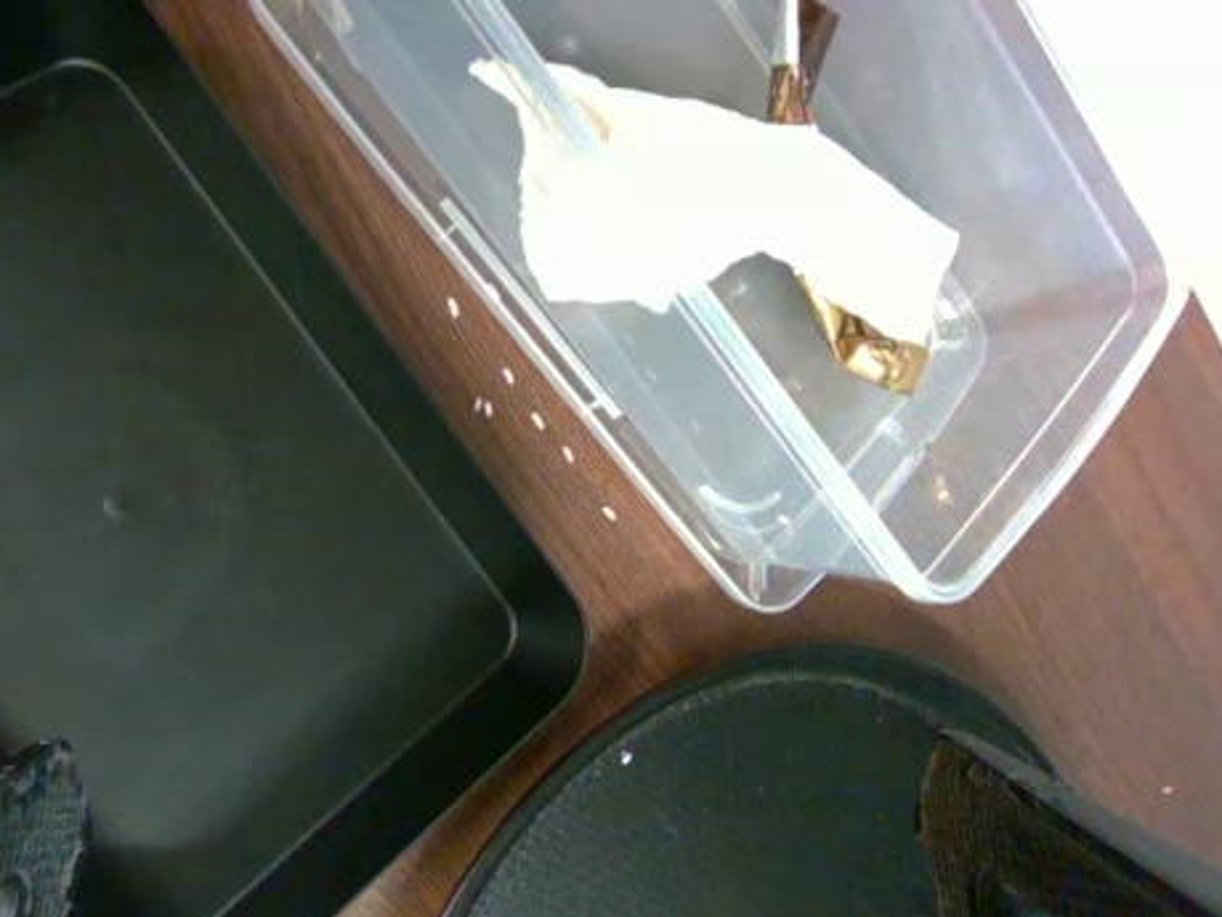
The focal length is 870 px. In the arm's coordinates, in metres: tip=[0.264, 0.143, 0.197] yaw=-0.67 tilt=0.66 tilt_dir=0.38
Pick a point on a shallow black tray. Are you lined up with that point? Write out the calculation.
Shallow black tray: pixel (78, 503)
Spot straight below the gripper: (279, 636)
Gap right in the image ≈ -0.064 m
Gap up in the image ≈ 0.042 m
Image right, in the arm's axes = (cos(yaw), sin(yaw)) = (cos(-0.67), sin(-0.67)) = (0.784, -0.621)
Image up, in the arm's axes = (-sin(yaw), cos(yaw)) = (0.621, 0.784)
Move = gap right × image right + gap up × image up = -0.064 × (0.784, -0.621) + 0.042 × (0.621, 0.784) = (-0.024, 0.073) m
New position = tip + move = (0.264, 0.143) + (-0.024, 0.073) = (0.240, 0.216) m
Length of the move = √((-0.024)² + 0.073²) = 0.077 m
Lined up (within 0.02 m)? 0.077 ≥ 0.02, so no
